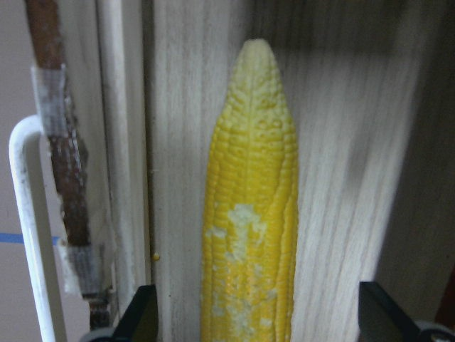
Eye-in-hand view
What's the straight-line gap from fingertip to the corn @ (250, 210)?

About 0.041 metres.

